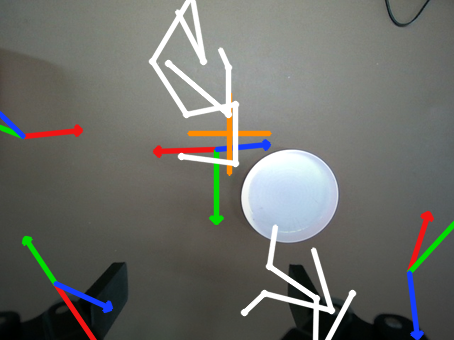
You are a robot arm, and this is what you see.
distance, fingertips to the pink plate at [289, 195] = 40 centimeters.
